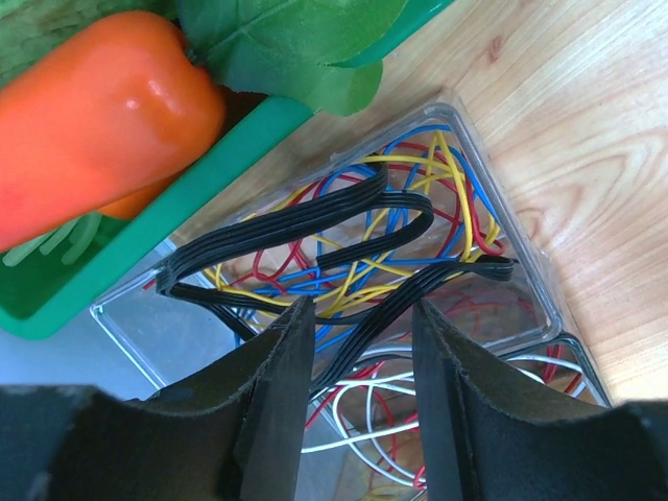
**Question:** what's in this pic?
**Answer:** A black gripper is over clear plastic containers of colourful wires and black cables, next to a green container holding an orange vegetable and green leaves, on a wood-grain surface.

**Question:** I'd like the distance from the camera to the spot at [277, 251]. Use inches. Reply in plain English.
**Answer:** Looking through the camera, the spot at [277, 251] is about 8.8 in away.

**Question:** Is the spot at [428, 63] more than 4.1 in from where the picture was taken?
**Answer:** Yes.

**Question:** Is the separation between the point at [63, 125] and the camera under 2.9 in?
**Answer:** No.

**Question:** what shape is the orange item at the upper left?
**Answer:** It's a long, rounded shape with a blunt end.

